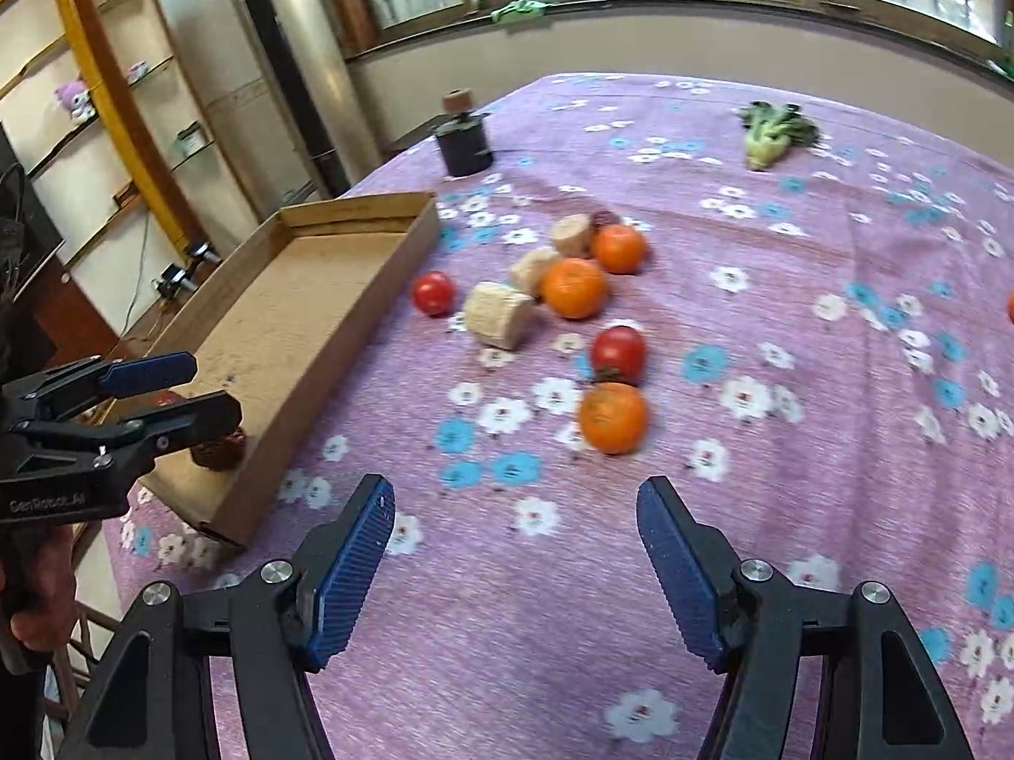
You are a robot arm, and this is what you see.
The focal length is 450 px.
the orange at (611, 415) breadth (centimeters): 3.1
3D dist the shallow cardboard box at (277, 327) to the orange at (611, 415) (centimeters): 28.0
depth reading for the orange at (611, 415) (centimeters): 18.7
